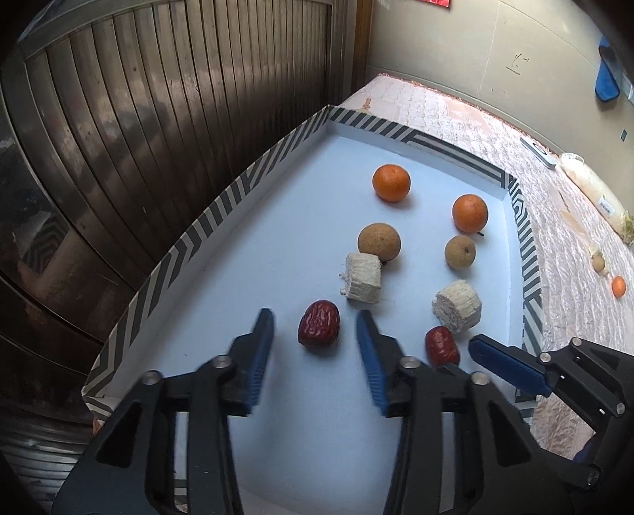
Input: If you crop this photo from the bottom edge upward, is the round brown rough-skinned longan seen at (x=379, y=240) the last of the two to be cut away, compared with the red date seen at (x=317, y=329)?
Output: yes
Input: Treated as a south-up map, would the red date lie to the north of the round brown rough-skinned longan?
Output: yes
